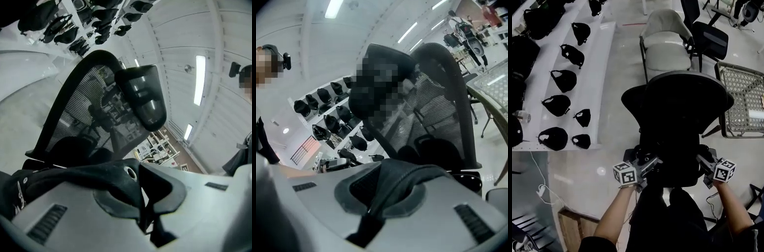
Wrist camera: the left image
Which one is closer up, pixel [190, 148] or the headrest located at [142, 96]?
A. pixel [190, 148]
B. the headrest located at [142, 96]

B.

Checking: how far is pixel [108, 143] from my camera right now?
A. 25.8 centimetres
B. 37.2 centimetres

B.

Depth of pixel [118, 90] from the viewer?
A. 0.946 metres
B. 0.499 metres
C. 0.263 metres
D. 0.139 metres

C.

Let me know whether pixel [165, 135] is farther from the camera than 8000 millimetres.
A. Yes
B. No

B.

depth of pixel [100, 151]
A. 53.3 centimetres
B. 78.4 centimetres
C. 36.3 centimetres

C.

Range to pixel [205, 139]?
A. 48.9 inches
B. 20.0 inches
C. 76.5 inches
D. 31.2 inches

C.

